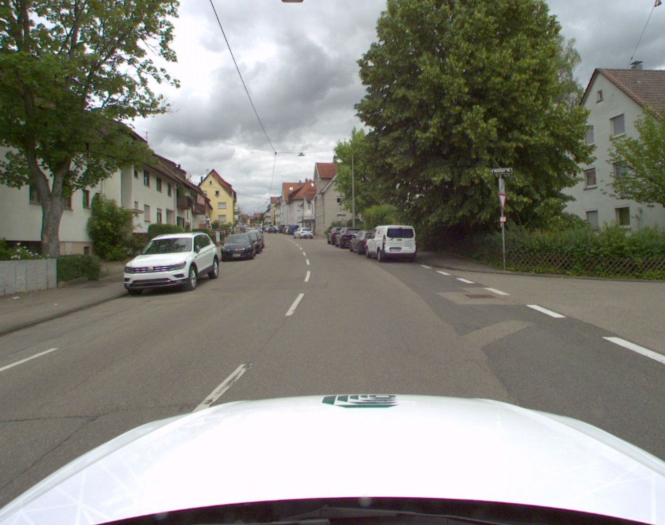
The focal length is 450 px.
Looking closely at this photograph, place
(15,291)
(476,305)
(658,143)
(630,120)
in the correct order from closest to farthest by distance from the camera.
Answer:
(476,305), (15,291), (658,143), (630,120)

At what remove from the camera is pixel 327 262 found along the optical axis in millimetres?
21356

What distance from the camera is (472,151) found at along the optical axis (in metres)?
18.9

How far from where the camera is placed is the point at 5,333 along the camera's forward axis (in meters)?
8.58

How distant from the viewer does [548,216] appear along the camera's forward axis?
759 inches

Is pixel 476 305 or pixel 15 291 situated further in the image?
pixel 15 291

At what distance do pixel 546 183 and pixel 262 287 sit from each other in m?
14.6

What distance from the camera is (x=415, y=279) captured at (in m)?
14.7

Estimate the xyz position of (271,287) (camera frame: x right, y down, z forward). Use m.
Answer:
(-1.69, 0.66, 12.91)

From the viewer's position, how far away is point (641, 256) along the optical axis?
1610cm

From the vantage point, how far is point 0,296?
1304 cm

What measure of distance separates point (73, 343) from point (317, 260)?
51.7 ft

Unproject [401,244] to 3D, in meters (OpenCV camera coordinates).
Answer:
(3.35, -0.90, 21.33)

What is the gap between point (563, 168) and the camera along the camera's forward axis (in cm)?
2256

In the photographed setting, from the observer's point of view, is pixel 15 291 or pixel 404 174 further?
pixel 404 174

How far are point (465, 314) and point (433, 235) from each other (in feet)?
62.3

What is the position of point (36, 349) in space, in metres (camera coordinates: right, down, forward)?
(-4.45, 1.28, 7.15)

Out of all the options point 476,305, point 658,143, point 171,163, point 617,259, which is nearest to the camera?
point 476,305

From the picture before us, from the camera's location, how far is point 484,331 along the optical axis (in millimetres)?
6761

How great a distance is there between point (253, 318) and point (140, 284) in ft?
18.9

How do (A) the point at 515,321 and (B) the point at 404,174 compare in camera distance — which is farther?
(B) the point at 404,174

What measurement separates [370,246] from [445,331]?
57.0ft

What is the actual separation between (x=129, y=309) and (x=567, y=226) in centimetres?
1854
